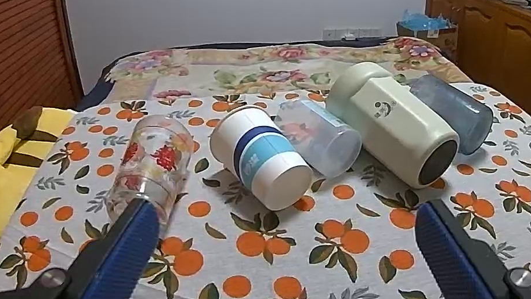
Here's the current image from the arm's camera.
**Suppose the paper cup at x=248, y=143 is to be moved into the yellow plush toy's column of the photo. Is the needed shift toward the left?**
yes

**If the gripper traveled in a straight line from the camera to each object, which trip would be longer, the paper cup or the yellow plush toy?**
the yellow plush toy

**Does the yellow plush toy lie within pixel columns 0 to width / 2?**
yes

